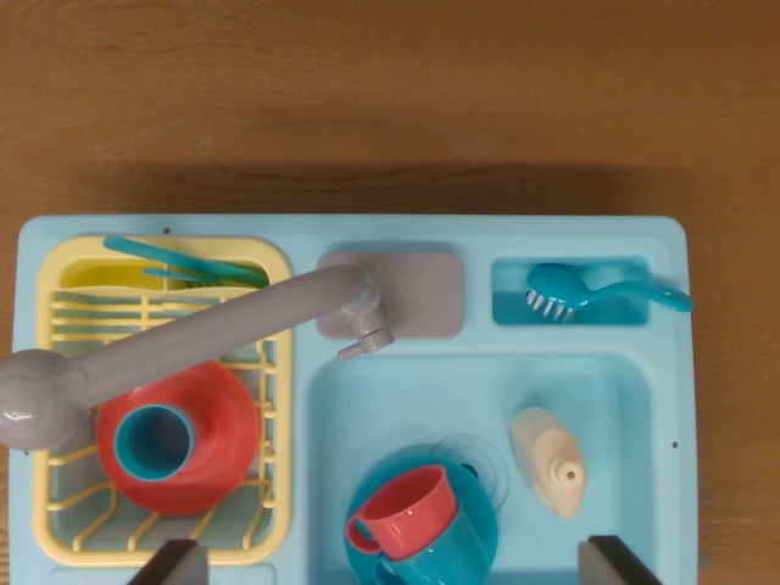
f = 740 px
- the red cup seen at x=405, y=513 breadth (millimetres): 56
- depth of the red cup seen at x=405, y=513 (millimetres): 425
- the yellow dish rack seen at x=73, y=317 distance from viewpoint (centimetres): 44
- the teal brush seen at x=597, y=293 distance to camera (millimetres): 440
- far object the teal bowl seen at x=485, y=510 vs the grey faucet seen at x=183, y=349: teal bowl
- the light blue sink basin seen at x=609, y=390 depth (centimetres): 49
